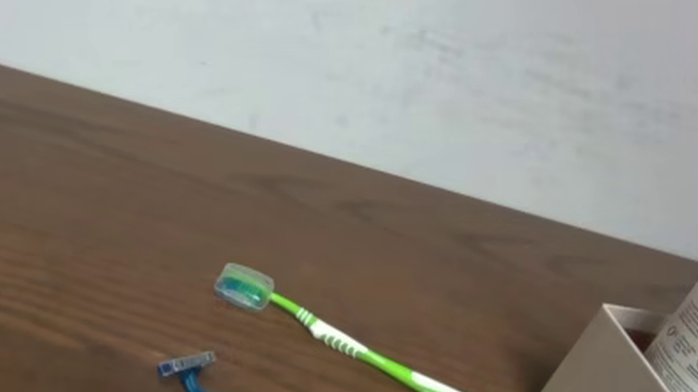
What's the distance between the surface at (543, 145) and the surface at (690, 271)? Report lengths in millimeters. Roughly 225mm.
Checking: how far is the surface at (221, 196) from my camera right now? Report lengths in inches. It's roughly 19.0in from the lens.
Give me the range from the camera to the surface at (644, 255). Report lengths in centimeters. Around 65.3cm.
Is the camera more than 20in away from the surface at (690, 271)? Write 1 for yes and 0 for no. 1
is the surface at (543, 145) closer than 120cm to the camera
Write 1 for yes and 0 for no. 1
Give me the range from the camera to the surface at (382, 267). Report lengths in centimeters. Looks like 46.4cm.
